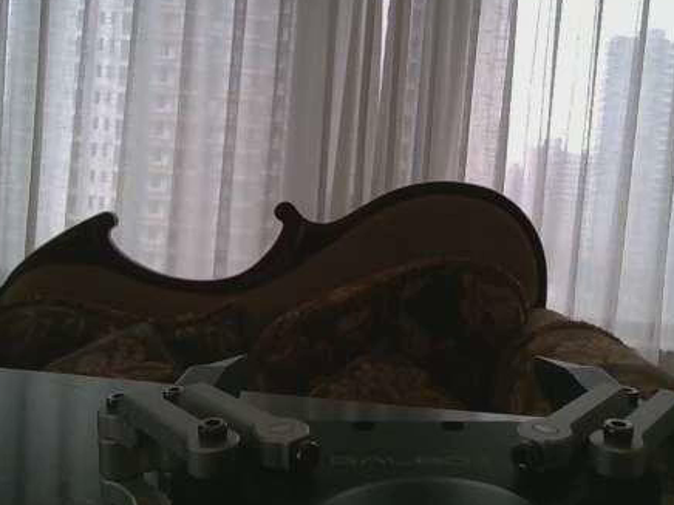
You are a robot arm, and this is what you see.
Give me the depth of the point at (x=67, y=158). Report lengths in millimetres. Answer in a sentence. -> Relative to the camera, the point at (x=67, y=158) sits at a depth of 2419 millimetres.
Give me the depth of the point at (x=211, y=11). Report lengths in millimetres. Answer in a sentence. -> Relative to the camera, the point at (x=211, y=11) sits at a depth of 2353 millimetres.
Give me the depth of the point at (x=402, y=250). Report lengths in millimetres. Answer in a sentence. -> Relative to the camera, the point at (x=402, y=250) sits at a depth of 1763 millimetres.
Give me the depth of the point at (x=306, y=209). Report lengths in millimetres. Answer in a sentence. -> Relative to the camera, the point at (x=306, y=209) sits at a depth of 2412 millimetres.
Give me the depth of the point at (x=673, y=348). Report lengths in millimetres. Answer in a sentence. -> Relative to the camera, the point at (x=673, y=348) sits at a depth of 2388 millimetres.
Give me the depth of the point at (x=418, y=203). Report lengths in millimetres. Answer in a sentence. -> Relative to the camera, the point at (x=418, y=203) sits at a depth of 1791 millimetres.
